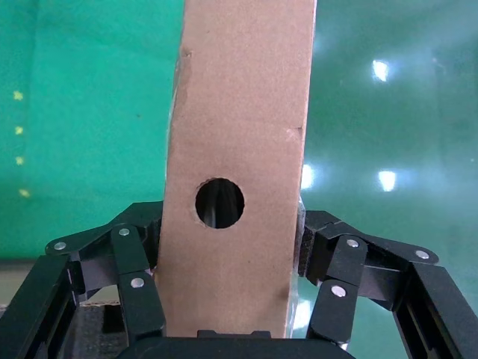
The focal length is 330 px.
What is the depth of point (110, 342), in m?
0.49
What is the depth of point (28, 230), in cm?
48.9
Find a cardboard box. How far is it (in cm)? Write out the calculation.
Location: (250, 253)
Endpoints: (168, 161), (299, 172)
Apparent span = √((299 - 168)² + (172 - 161)²) = 131 px
Physical span ≈ 4.8 cm
Distance = focal length · physical span / apparent span = 330 · 4.8 / 131 = 12.1 cm
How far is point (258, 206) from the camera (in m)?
0.12
